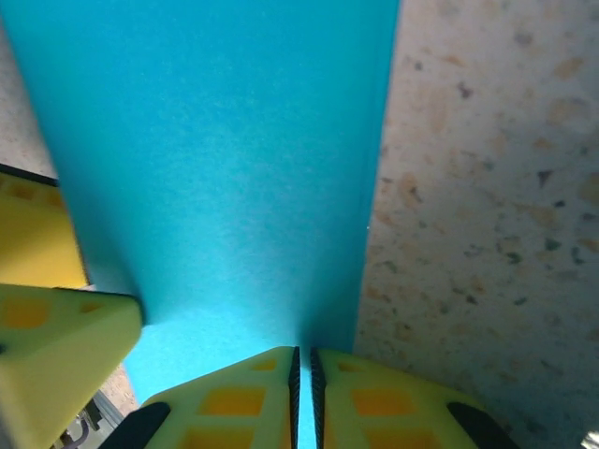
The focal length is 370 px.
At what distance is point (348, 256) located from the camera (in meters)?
0.071

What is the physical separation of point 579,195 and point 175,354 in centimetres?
11.9

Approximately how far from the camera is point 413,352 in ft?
0.236

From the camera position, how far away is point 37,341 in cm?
7.9

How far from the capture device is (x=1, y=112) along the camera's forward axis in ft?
0.595

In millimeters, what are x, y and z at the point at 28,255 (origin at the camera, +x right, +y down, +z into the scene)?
(-92, 9, 122)

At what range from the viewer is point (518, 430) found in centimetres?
6.4

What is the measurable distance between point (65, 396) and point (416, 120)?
0.101 meters

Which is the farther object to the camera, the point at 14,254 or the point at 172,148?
the point at 14,254

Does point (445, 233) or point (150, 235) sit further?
point (150, 235)

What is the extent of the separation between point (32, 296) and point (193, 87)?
0.065m

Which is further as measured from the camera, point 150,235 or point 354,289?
point 150,235

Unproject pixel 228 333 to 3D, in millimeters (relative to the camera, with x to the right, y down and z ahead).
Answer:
(-20, 29, 102)

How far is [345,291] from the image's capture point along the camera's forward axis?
0.075 metres

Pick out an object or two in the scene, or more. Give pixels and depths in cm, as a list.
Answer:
- paper [215,168]: 7.8 cm

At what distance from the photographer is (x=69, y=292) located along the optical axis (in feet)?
0.315

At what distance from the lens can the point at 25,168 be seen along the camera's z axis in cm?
19.5

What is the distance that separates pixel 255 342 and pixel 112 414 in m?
0.334
